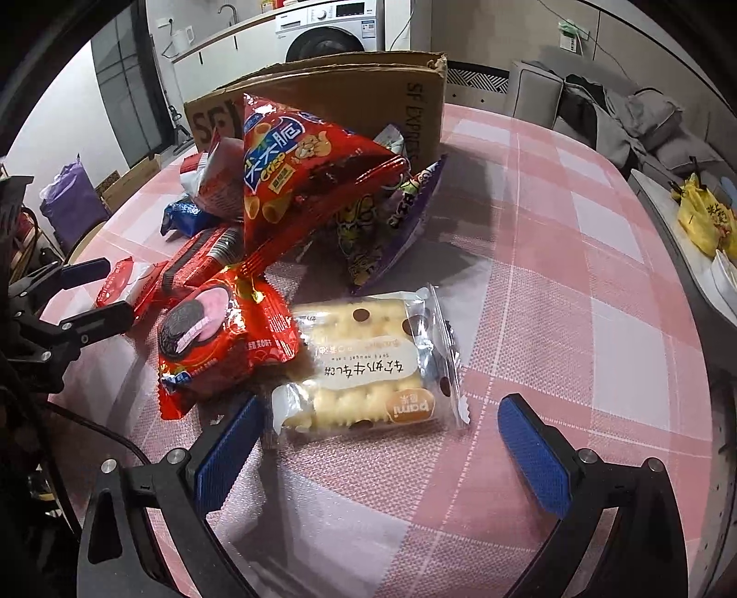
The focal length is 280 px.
Check whether the distance from the camera to the red Oreo pack at pixel (x=221, y=335) exceeds 7.4 inches. (yes/no)
=> No
What's the distance to the purple snack bag at pixel (x=396, y=220) from the camera position?
=> 6.2 inches
Next: the spot at pixel (x=175, y=273) or the red crisp bag at pixel (x=300, y=175), which is closer to the camera?
=> The red crisp bag at pixel (x=300, y=175)
Would the spot at pixel (x=325, y=476) be more than 9 inches from the camera in this shot? (yes/no)
=> No
Report the depth value at the spot at pixel (x=365, y=348).
=> 5.1 inches
How far does the spot at pixel (x=305, y=199) lie from the point of view of this shot?
=> 5.1 inches
